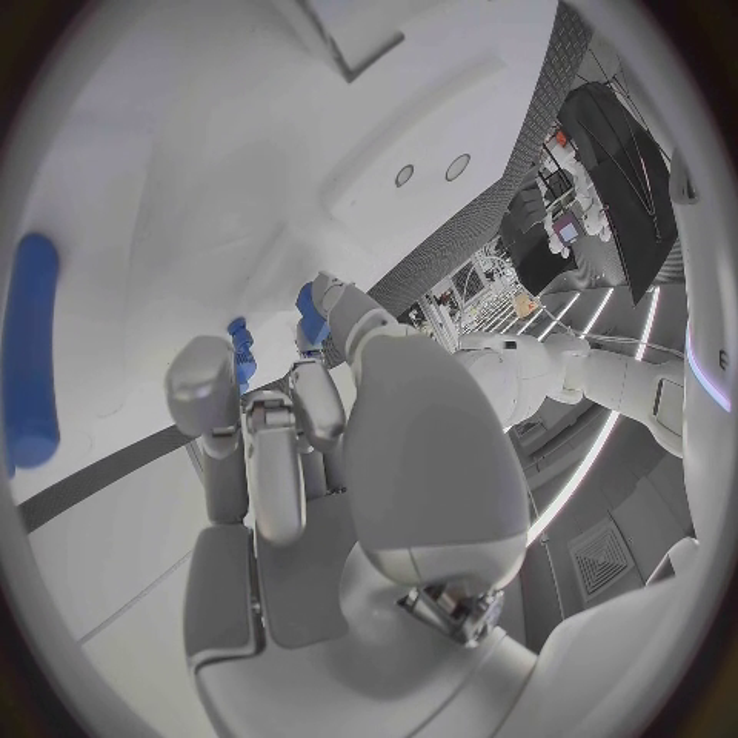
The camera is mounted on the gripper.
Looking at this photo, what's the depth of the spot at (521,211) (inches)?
49.1
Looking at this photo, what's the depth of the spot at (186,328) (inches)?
3.6
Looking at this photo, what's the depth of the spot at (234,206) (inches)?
2.5
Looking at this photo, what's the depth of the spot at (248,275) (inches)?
4.0
